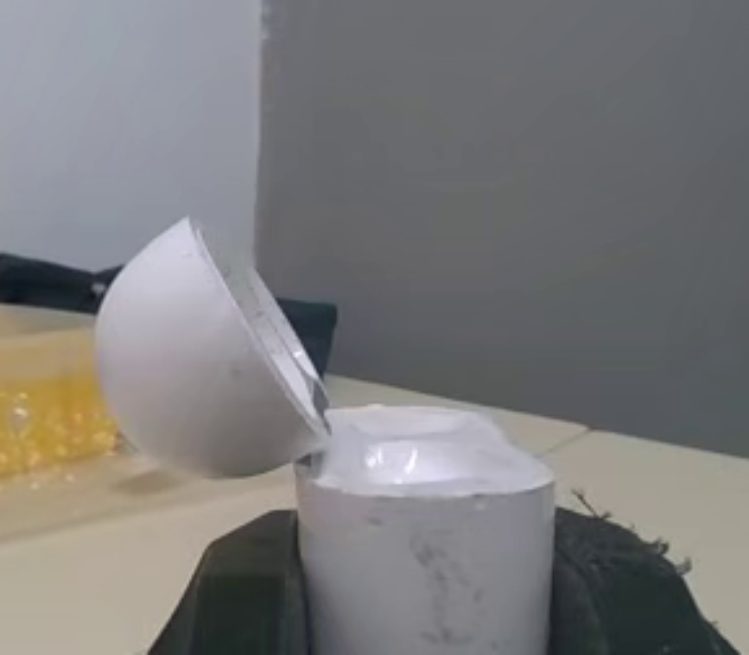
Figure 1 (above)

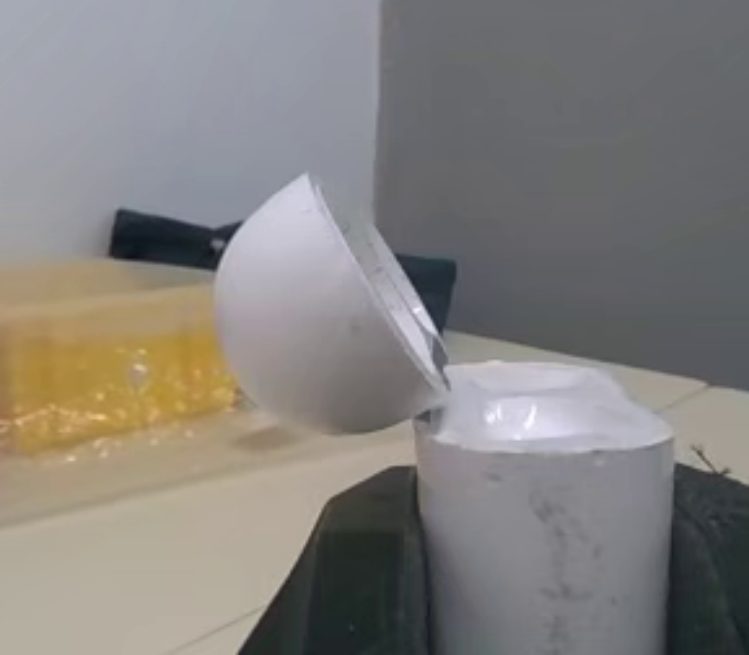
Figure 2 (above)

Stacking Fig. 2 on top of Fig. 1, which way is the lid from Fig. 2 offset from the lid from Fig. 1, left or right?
Right.
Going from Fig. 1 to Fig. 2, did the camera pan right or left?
Left.
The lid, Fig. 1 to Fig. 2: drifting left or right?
Right.
